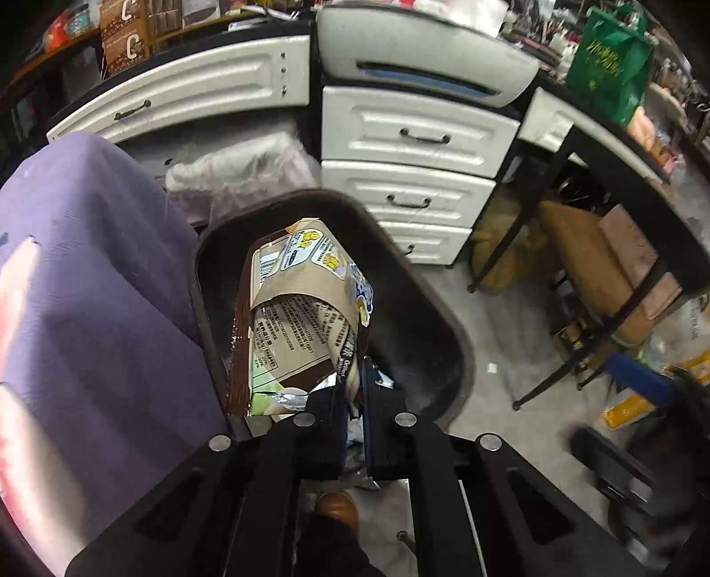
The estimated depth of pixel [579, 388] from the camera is 747 mm.
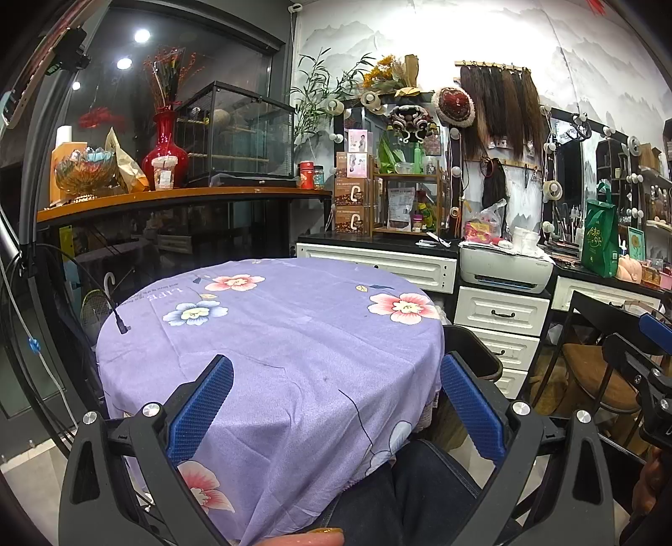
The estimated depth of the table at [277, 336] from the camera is 402 mm.
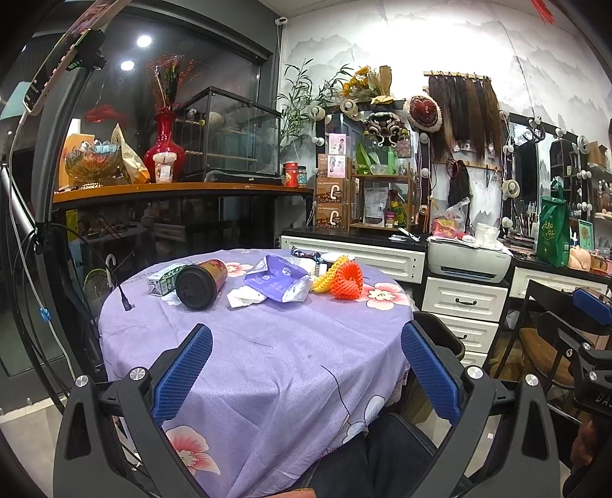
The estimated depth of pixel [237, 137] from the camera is 1335 mm.
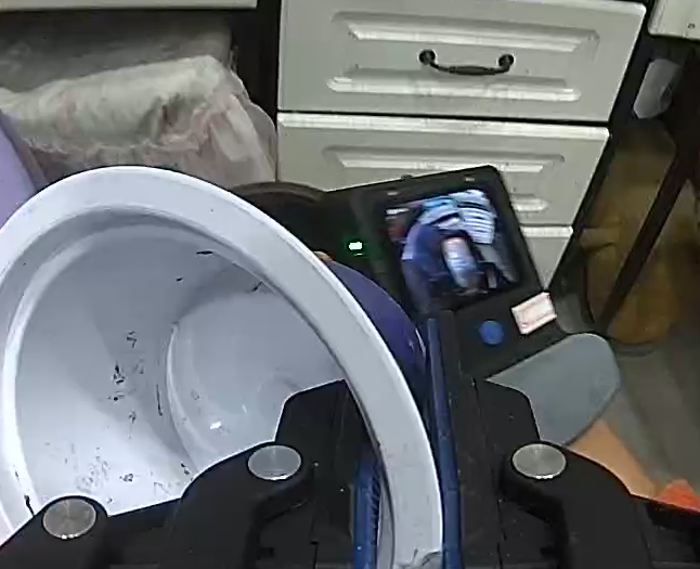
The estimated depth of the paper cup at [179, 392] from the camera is 137 mm.
